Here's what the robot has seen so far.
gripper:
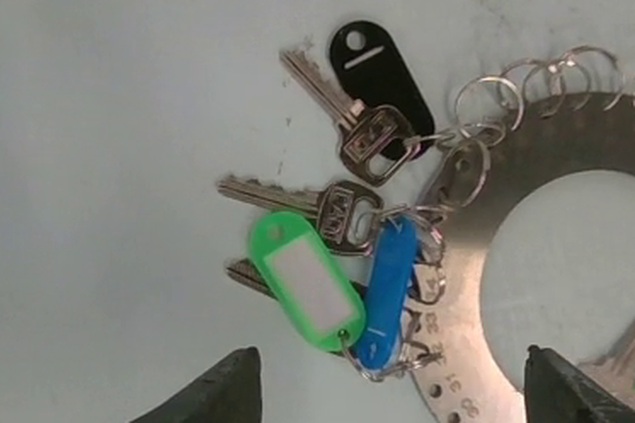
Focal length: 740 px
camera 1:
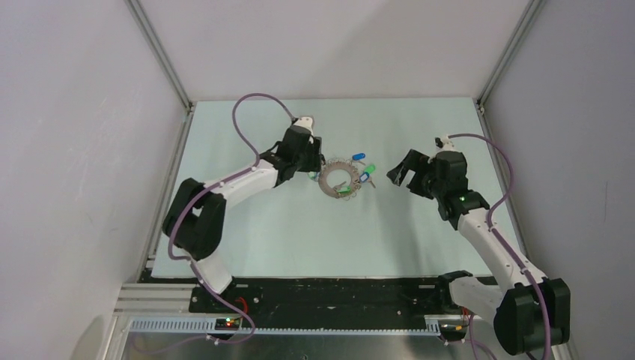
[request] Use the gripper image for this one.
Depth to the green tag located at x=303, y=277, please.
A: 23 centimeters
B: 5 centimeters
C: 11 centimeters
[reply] A
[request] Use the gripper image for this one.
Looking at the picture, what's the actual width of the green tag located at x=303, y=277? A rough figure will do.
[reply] 2 centimeters
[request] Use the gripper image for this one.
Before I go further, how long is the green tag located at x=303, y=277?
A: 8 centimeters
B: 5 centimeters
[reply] B
